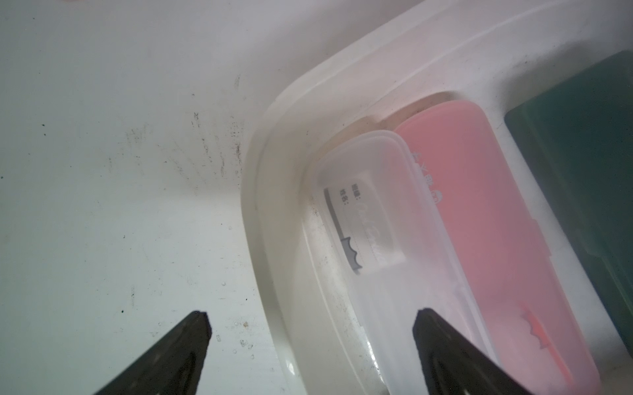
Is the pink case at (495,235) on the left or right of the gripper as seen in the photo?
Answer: Right
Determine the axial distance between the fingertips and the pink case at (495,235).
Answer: 6.6 centimeters
